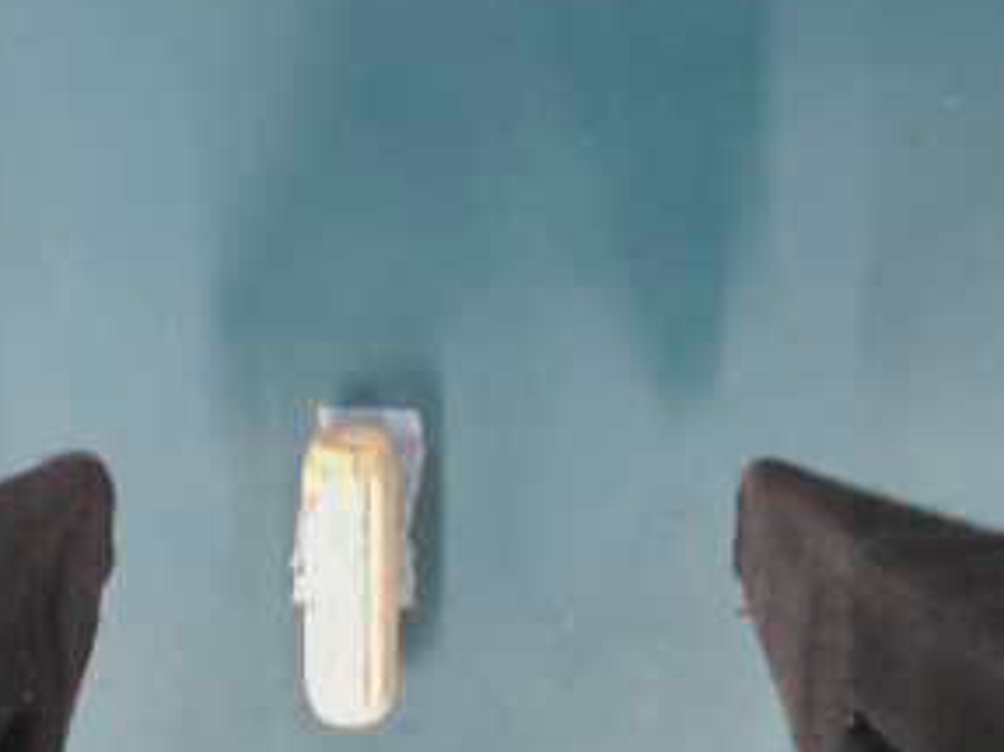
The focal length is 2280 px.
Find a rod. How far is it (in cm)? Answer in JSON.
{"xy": [351, 575], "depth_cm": 15.8}
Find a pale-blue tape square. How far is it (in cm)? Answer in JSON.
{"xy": [393, 477], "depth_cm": 15.6}
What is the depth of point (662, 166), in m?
0.15
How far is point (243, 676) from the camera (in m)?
0.17
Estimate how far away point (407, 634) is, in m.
0.17
